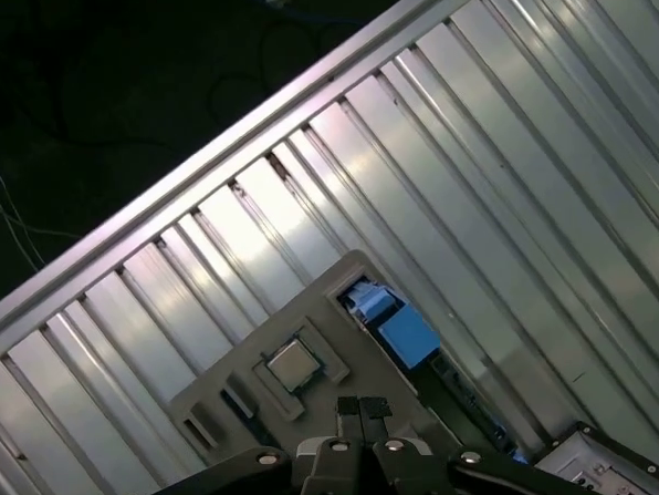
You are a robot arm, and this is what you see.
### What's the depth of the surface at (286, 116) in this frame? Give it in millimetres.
Approx. 382 mm

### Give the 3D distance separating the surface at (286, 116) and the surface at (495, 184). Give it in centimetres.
Approx. 19 cm

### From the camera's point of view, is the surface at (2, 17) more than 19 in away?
Yes

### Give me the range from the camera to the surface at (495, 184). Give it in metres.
Approx. 0.39 m

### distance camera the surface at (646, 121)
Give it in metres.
Approx. 0.39 m

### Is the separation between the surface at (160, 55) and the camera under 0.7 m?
No

